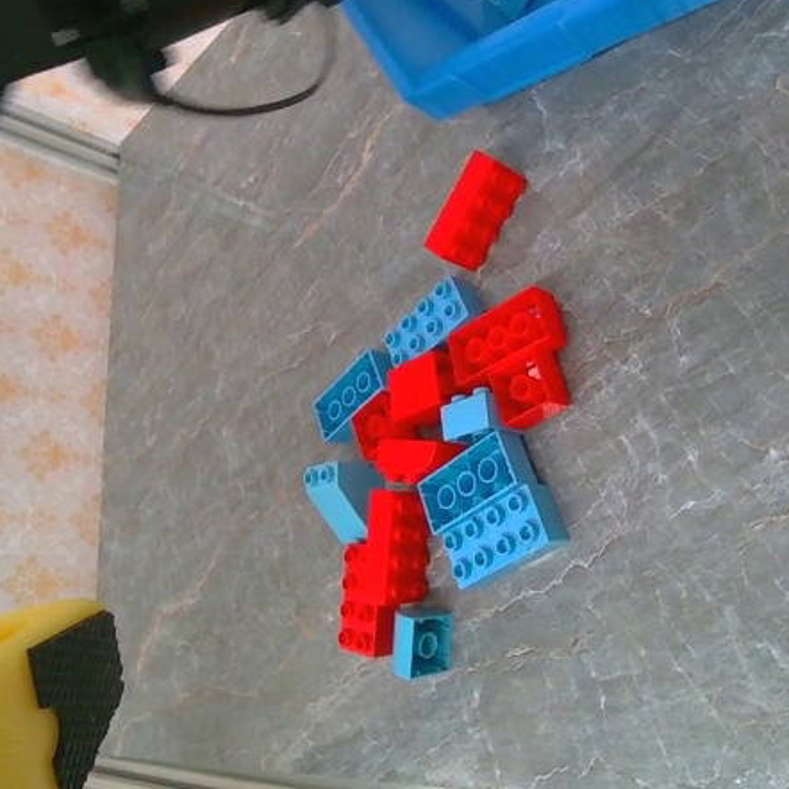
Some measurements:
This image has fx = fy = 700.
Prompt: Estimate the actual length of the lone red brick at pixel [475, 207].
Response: 63 mm.

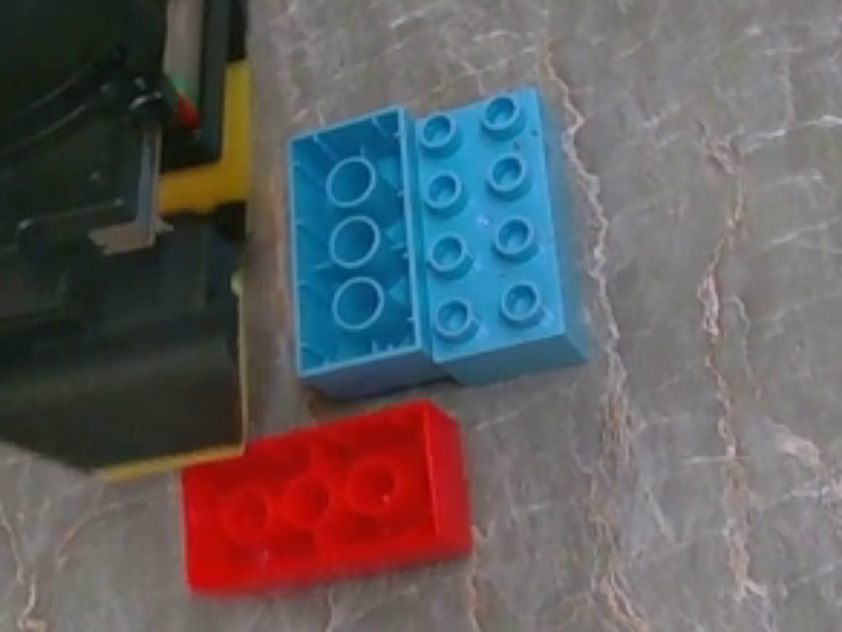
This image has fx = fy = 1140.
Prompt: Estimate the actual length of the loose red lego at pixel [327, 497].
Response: 66 mm.

